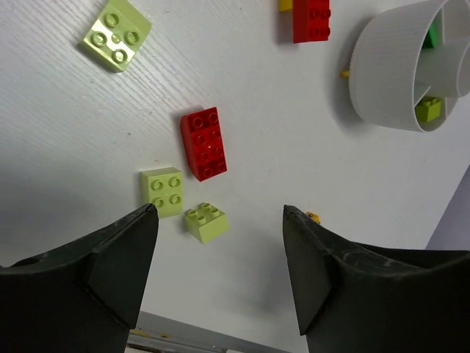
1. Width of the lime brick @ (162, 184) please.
3 cm, roughly.
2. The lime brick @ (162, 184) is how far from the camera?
Estimated at 24 cm.
